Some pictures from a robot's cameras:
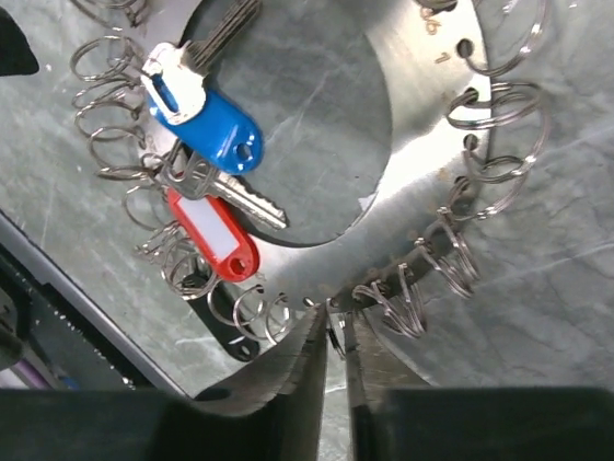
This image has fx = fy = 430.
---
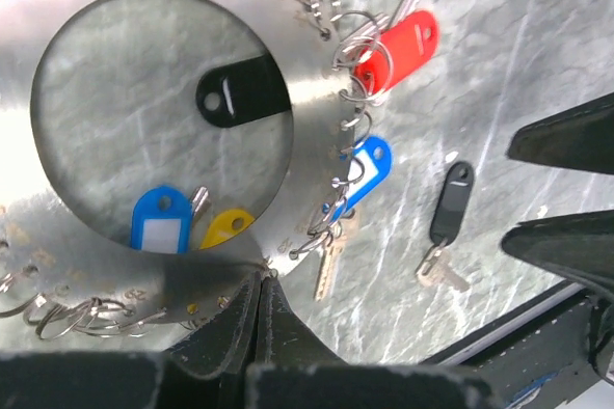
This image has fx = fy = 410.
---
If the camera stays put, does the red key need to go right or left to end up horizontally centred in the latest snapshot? left
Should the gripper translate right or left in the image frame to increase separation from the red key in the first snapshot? right
